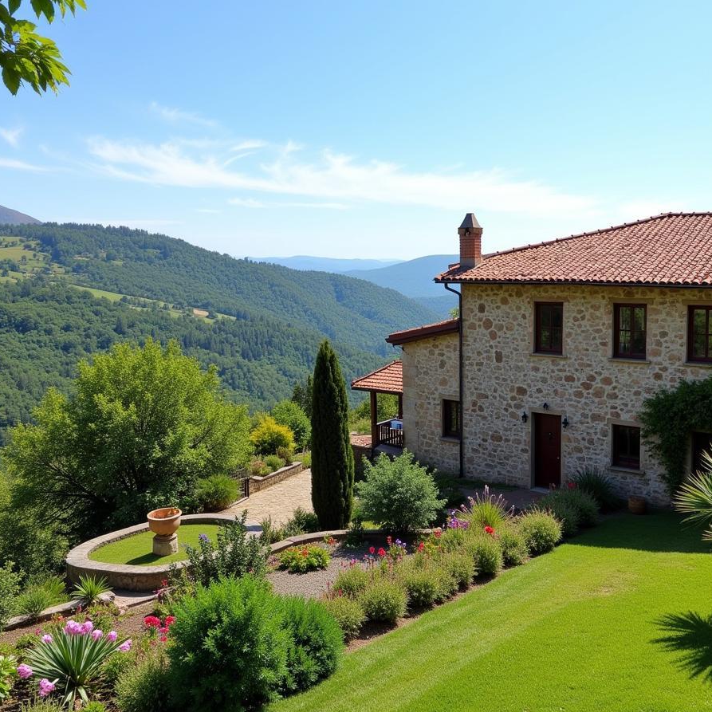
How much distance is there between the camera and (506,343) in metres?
18.8

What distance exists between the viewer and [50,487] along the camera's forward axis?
2074 centimetres

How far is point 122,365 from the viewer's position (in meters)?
20.6

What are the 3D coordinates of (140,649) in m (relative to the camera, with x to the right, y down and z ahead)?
(-2.81, 3.83, 8.36)

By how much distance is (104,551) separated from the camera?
48.7 ft

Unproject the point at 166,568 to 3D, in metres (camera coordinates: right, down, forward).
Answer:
(-3.69, 4.12, 12.49)

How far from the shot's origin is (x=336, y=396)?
16.8 meters

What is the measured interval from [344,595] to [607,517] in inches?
336

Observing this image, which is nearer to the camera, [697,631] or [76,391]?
[697,631]

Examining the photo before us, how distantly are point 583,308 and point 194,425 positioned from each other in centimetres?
1264

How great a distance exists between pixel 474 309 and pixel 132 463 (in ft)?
37.6

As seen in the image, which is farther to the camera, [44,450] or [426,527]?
[44,450]

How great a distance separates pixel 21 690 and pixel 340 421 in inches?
388

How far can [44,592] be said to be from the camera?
11.1 metres

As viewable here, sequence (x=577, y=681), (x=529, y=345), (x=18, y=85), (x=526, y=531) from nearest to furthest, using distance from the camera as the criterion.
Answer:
(x=18, y=85)
(x=577, y=681)
(x=526, y=531)
(x=529, y=345)

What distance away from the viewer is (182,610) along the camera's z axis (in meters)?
7.46

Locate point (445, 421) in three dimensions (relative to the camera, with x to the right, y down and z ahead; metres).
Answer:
(2.87, 2.10, 20.63)

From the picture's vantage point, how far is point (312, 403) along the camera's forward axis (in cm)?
1701

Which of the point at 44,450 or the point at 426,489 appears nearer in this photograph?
the point at 426,489

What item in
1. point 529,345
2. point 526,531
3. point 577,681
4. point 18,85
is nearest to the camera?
point 18,85

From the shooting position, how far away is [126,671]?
7668 mm

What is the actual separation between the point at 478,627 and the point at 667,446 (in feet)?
30.2

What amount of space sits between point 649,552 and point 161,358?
15387 millimetres
